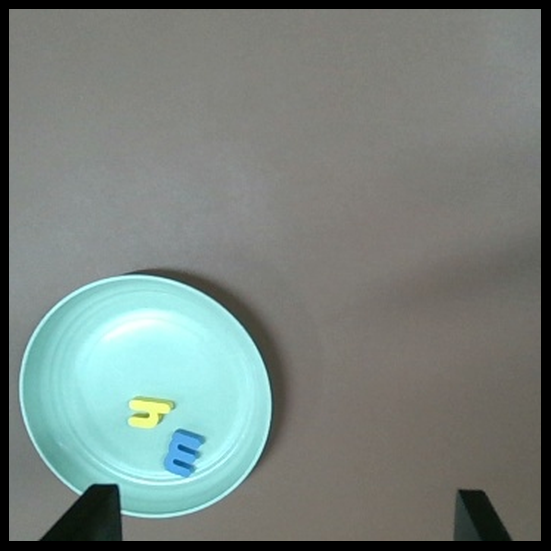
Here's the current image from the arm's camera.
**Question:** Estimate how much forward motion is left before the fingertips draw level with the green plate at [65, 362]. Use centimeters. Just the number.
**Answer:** 29.0

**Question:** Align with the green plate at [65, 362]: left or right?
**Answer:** left

